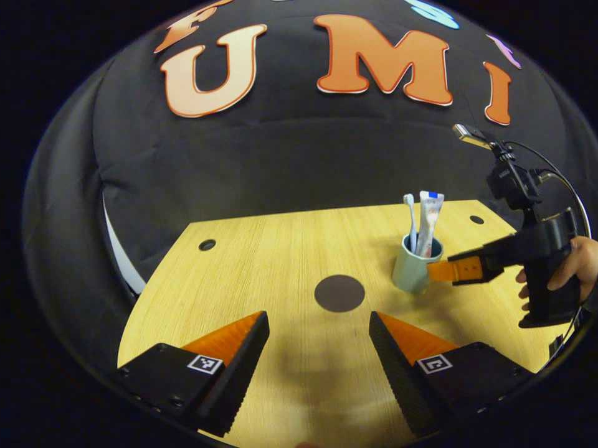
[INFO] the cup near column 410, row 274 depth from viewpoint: 28.4 centimeters
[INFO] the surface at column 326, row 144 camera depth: 46.5 centimeters
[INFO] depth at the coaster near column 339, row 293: 33.1 centimeters
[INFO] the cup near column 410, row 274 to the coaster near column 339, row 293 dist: 13.0 centimeters
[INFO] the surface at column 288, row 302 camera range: 33.1 centimeters
